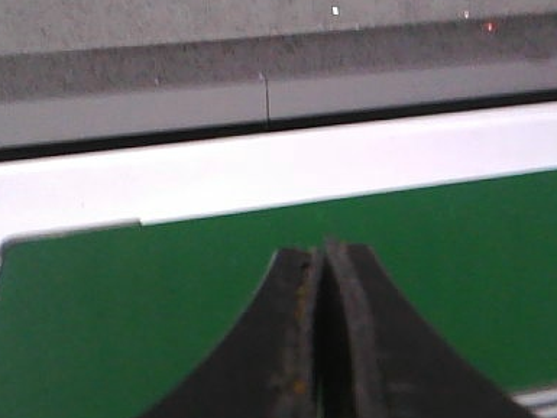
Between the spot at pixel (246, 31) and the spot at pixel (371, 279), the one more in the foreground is the spot at pixel (371, 279).
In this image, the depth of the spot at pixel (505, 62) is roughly 24.5 inches.
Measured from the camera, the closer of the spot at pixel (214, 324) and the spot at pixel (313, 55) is the spot at pixel (214, 324).
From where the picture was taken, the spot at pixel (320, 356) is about 4.6 inches away.
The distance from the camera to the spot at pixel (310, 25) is 22.1 inches.
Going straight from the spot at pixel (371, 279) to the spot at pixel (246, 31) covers 18.9 inches.
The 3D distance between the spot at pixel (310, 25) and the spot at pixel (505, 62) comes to 7.5 inches.
